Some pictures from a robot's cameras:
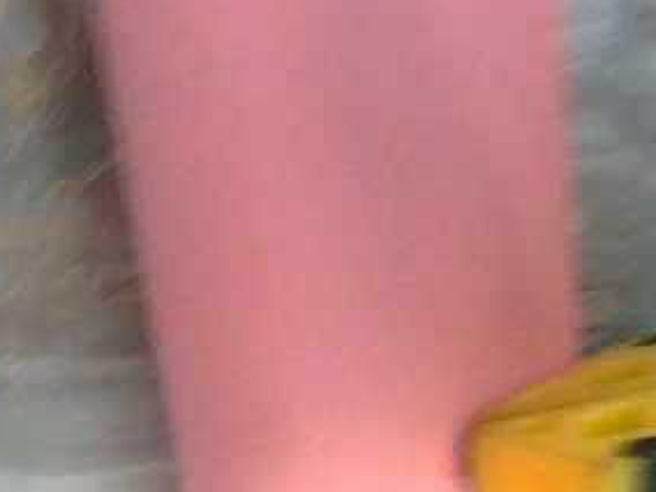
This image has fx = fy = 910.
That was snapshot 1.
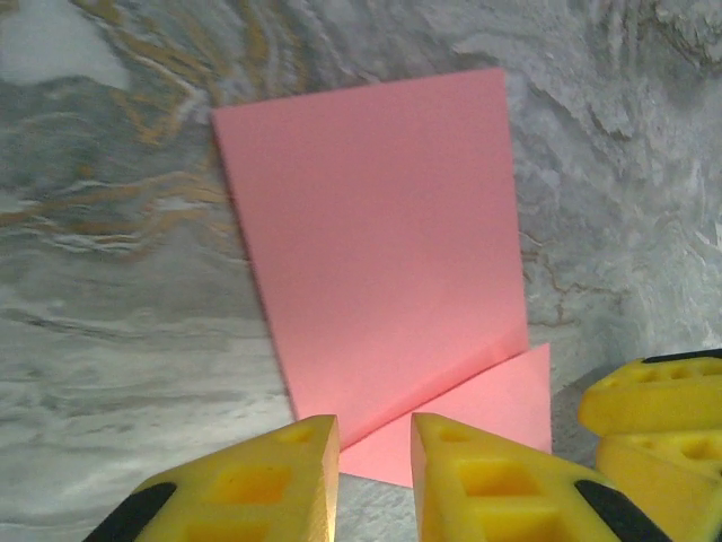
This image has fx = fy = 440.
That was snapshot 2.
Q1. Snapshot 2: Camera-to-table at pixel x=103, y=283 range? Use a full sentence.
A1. Measured from the camera, the table at pixel x=103, y=283 is 9.6 centimetres away.

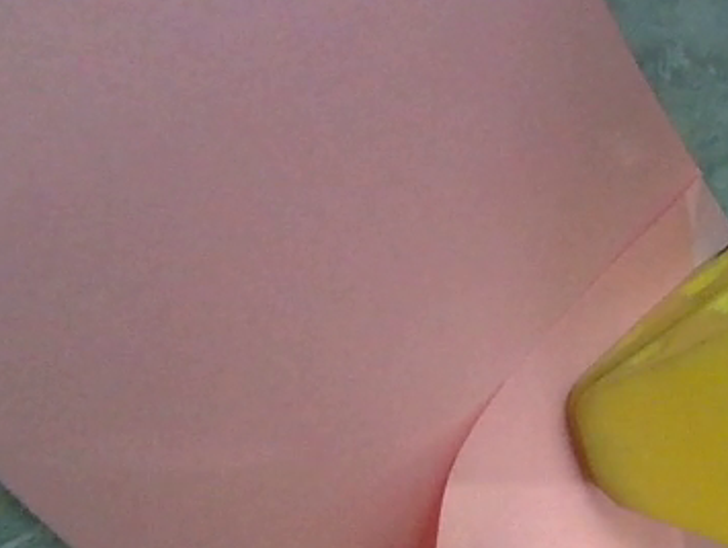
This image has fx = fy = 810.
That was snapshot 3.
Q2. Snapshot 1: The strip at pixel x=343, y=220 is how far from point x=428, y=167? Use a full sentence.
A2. The Euclidean distance from point x=428, y=167 to the strip at pixel x=343, y=220 measures 1.9 centimetres.

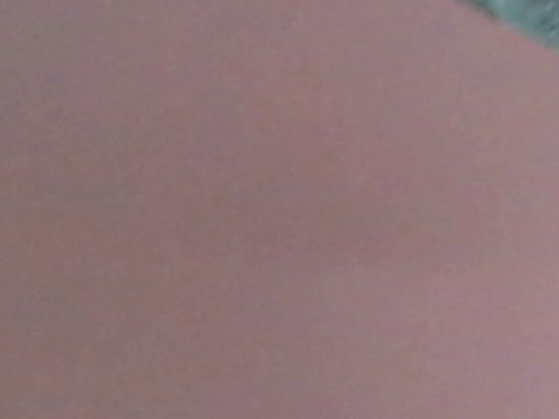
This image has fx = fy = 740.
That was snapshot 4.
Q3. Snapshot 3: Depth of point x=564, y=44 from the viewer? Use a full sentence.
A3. The depth of point x=564, y=44 is 11.4 centimetres.

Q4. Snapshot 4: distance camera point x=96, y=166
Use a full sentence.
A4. The z-distance from the camera to point x=96, y=166 is 10.4 centimetres.

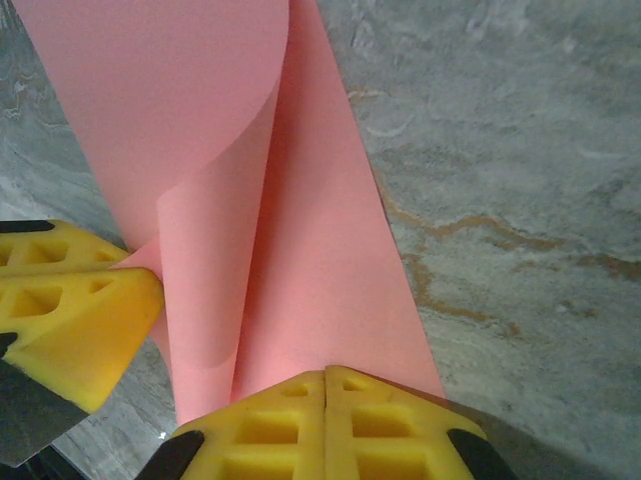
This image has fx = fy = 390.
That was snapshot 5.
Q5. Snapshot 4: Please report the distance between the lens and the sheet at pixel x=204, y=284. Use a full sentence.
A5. The distance from the camera to the sheet at pixel x=204, y=284 is 11.0 centimetres.

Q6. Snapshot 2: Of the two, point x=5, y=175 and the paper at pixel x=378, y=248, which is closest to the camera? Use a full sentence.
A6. Weighing point x=5, y=175 against the paper at pixel x=378, y=248 for camera distance, the nearer is point x=5, y=175.

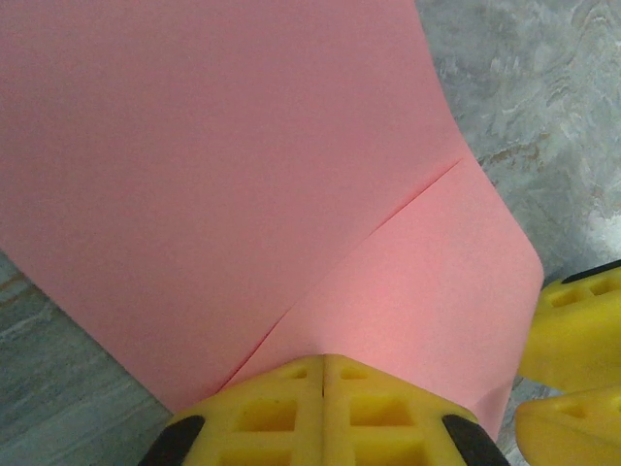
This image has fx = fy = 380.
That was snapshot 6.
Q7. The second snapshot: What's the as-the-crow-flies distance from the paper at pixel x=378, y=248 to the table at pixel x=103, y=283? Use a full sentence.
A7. The straight-line distance between the paper at pixel x=378, y=248 and the table at pixel x=103, y=283 is 7.4 centimetres.

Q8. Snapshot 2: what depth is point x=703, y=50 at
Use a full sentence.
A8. Measured from the camera, point x=703, y=50 is 24.2 centimetres away.

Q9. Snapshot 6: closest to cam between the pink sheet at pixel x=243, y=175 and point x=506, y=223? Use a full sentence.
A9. Of the pink sheet at pixel x=243, y=175 and point x=506, y=223, the camera is closer to the pink sheet at pixel x=243, y=175.

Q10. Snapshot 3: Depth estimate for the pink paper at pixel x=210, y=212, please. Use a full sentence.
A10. The camera sees the pink paper at pixel x=210, y=212 at a depth of 8.8 centimetres.

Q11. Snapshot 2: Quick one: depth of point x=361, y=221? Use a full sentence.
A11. Point x=361, y=221 is at a depth of 13.2 centimetres.

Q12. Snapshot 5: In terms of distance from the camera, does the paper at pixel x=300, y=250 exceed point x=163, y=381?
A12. No.

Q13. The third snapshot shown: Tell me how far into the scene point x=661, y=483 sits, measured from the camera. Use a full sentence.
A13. Measured from the camera, point x=661, y=483 is 9.3 centimetres away.

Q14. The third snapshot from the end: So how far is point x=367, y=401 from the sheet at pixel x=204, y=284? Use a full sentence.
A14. distance from point x=367, y=401 to the sheet at pixel x=204, y=284 is roughly 3.5 centimetres

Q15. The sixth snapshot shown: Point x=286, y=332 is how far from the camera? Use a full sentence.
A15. The distance between the camera and point x=286, y=332 comes out to 8.7 centimetres.

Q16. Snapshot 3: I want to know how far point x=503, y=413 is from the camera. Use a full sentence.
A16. From the look of it, point x=503, y=413 is 10.2 centimetres from the camera.

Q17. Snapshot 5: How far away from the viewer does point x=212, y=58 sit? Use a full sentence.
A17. The camera sees point x=212, y=58 at a depth of 8.2 centimetres.

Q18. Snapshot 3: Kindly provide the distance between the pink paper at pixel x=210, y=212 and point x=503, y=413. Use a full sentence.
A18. The distance of the pink paper at pixel x=210, y=212 from point x=503, y=413 is about 4.4 centimetres.

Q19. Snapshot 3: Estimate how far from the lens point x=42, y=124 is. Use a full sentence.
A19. The estimated depth of point x=42, y=124 from the camera is 8.2 centimetres.

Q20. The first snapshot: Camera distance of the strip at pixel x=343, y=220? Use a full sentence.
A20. The image puts the strip at pixel x=343, y=220 at a depth of 14.2 centimetres.

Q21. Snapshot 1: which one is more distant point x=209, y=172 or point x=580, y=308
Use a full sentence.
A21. Between point x=209, y=172 and point x=580, y=308, the object deeper in the scene is point x=580, y=308.

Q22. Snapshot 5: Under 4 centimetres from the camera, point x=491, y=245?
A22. No.

